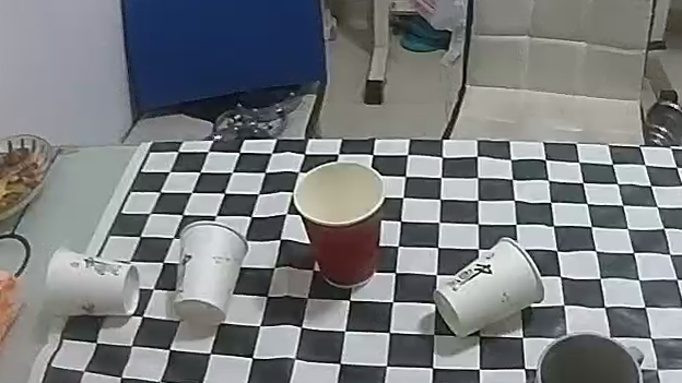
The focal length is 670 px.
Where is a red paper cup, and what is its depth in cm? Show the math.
Location: (338, 200)
Edge pixels: (338, 163), (338, 286)
Size in pixels = 286 - 163 = 123 px
Physical size ~ 12.4 cm
Distance = focal length * physical size / size in pixels = 670 * 12.4 / 123 = 67.5 cm
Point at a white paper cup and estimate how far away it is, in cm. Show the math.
Location: (502, 283)
Edge pixels: (442, 317), (533, 264)
Size in pixels = sqrt((533 - 442)**2 + (317 - 264)**2) = 105 px
Physical size ~ 9.7 cm
Distance = focal length * physical size / size in pixels = 670 * 9.7 / 105 = 61.9 cm
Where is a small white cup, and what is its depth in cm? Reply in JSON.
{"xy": [210, 263], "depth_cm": 62.8}
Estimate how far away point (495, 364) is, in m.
0.62
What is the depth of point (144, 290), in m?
0.67
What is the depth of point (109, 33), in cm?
123.2
